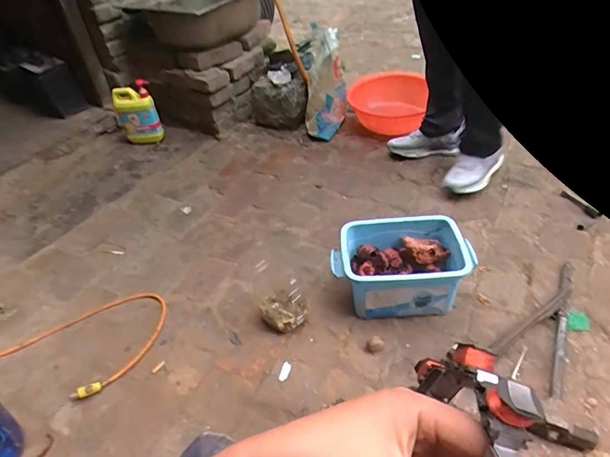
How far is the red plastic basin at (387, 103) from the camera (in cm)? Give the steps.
Endpoints: (345, 97), (427, 97)
Actual size: about 30.8 cm
Size in pixels = 427 - 345 = 82 px
Focal length: about 430 px
Distance = focal length * actual size / size in pixels = 430 * 30.8 / 82 = 161.5 cm
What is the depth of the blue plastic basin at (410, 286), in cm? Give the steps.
Endpoints: (330, 262), (478, 262)
Actual size: about 33.5 cm
Size in pixels = 478 - 330 = 148 px
Distance = focal length * actual size / size in pixels = 430 * 33.5 / 148 = 97.3 cm
